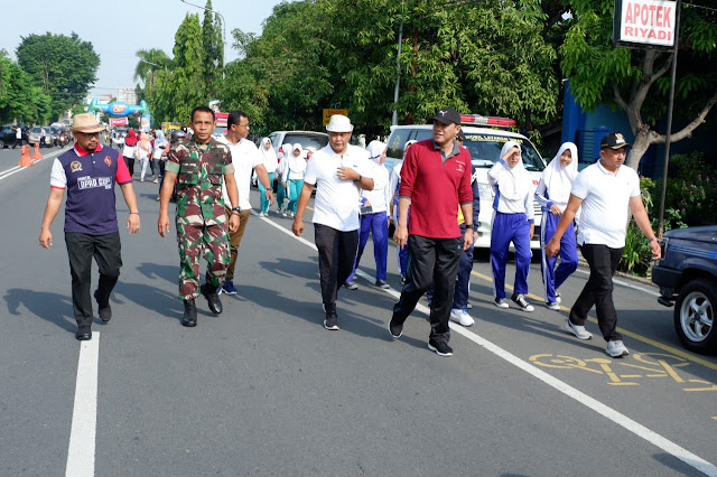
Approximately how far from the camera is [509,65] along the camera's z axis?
22.9m

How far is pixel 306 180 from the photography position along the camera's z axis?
6.86 m

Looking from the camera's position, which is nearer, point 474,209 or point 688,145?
point 474,209

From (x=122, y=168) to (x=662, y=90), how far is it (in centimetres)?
1407

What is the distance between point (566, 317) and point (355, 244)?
2.42 metres

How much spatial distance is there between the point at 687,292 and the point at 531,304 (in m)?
2.00

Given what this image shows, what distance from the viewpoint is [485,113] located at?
23.2m

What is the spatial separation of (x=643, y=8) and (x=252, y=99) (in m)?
24.2

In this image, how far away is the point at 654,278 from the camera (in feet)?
23.1

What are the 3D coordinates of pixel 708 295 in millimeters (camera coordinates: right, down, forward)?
(2927, 473, 6359)

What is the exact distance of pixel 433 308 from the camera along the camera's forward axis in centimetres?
618

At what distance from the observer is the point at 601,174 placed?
6.32 meters

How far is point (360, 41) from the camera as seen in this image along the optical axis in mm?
25844

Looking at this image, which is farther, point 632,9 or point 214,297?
point 632,9

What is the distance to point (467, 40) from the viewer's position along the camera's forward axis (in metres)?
23.0

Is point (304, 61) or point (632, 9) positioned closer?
point (632, 9)

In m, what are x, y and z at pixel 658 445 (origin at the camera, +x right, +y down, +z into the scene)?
(1.73, 1.19, 4.39)

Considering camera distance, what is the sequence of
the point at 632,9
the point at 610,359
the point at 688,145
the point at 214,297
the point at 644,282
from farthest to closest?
the point at 688,145 > the point at 632,9 > the point at 644,282 > the point at 214,297 > the point at 610,359

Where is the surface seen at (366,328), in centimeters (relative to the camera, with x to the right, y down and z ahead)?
(8, 83, 697)

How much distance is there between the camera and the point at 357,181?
6.85 metres

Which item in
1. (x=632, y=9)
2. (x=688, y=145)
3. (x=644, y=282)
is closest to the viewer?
(x=644, y=282)

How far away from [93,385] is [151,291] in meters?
3.22

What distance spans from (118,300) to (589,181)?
4.76 m
